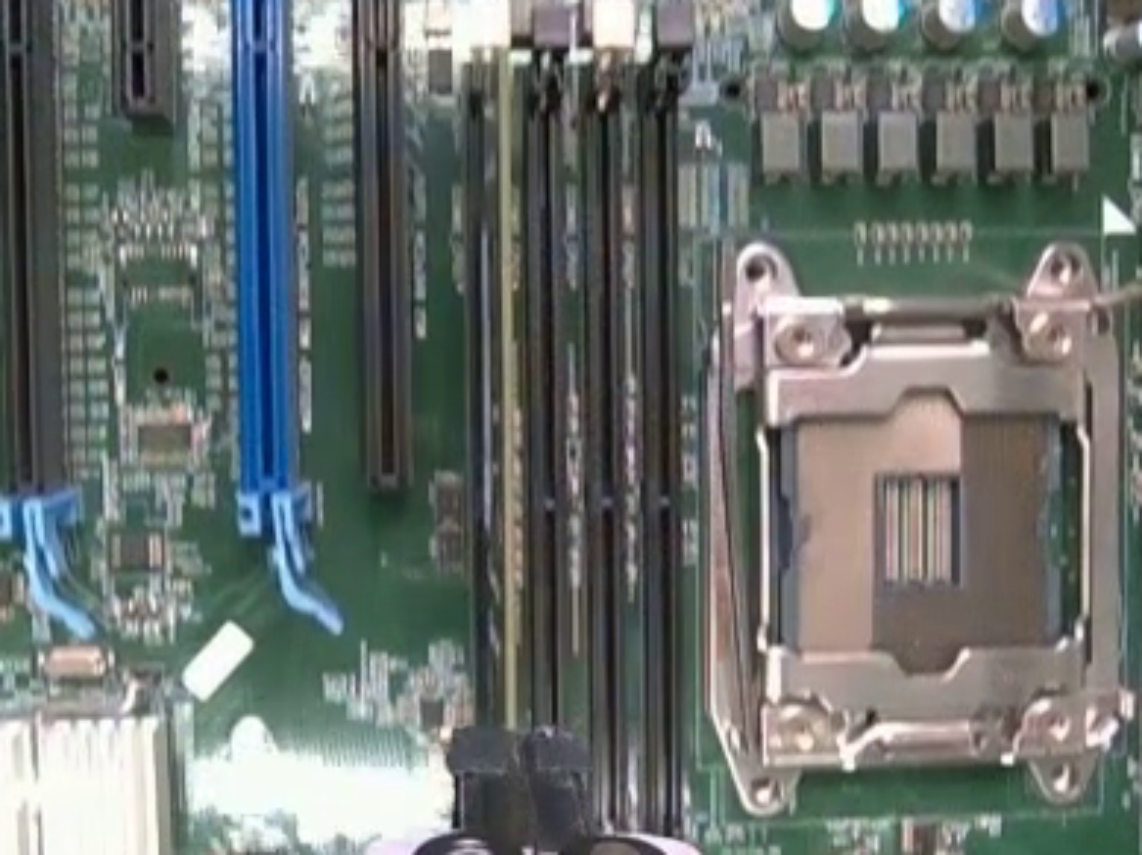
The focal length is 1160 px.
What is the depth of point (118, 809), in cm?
19.9
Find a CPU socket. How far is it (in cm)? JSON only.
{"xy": [911, 565], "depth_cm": 20.9}
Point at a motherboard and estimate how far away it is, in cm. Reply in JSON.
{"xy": [494, 213], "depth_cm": 20.6}
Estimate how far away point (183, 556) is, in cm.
20.7
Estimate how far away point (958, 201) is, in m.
0.210
